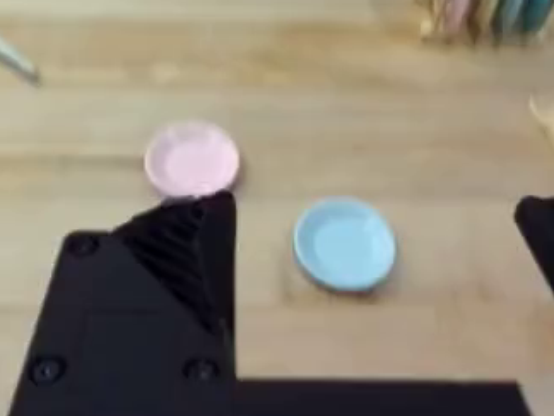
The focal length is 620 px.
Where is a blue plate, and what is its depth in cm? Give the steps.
Position in the image: (342, 240)
Endpoints: (294, 244), (394, 244)
Apparent size = 394 - 294 = 100 px
Real size: about 7.8 cm
Distance = focal length * real size / apparent size = 620 * 7.8 / 100 = 48.4 cm
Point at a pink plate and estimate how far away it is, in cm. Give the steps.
Position in the image: (192, 158)
Endpoints: (146, 159), (238, 159)
Apparent size = 238 - 146 = 92 px
Real size: about 7.7 cm
Distance = focal length * real size / apparent size = 620 * 7.7 / 92 = 51.9 cm
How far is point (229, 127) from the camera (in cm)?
56.0
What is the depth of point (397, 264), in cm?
48.7
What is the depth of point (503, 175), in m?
0.541
